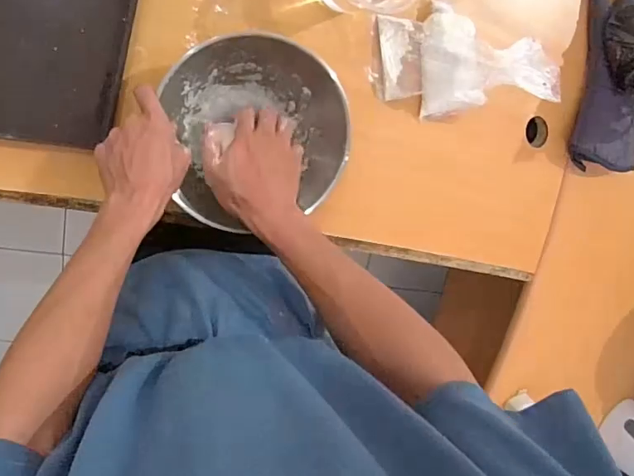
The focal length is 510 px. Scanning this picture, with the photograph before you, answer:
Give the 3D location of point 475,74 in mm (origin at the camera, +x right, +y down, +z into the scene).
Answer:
(213, -213, 624)

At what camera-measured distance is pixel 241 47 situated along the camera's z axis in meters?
0.557

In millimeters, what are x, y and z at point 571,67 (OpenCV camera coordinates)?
(421, -276, 719)

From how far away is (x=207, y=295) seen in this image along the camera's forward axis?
490mm

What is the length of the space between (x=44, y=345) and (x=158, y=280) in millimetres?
180

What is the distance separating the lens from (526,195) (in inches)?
30.17

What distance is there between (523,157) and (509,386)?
1.377 ft

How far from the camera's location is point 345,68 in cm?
63.6

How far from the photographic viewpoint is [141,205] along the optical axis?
17.74 inches

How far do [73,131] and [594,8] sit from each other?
0.810 meters

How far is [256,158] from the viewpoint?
1.737 ft

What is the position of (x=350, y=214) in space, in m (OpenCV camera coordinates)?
(0.047, -0.032, 0.697)

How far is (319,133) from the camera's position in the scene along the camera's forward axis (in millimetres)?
601

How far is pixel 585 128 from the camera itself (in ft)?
2.443

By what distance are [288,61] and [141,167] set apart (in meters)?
0.222

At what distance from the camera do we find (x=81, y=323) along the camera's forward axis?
1.186ft
